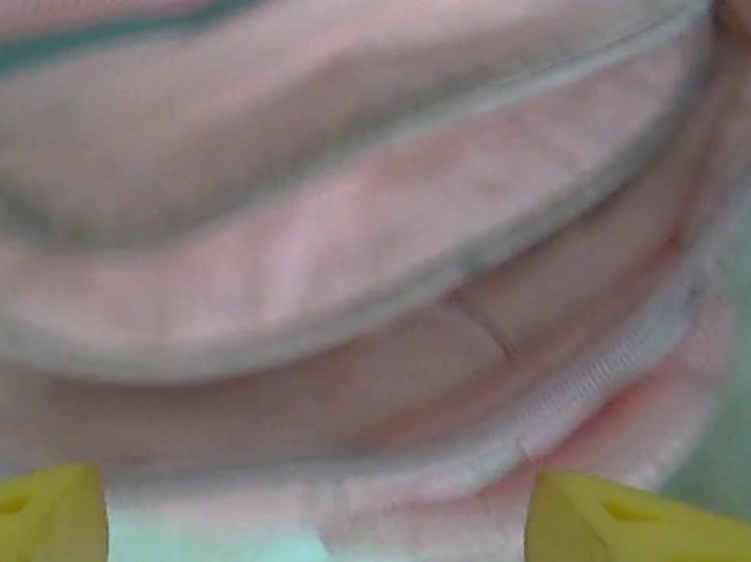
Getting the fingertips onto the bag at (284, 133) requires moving 0.008 m left, 0.010 m up and 0.102 m forward.
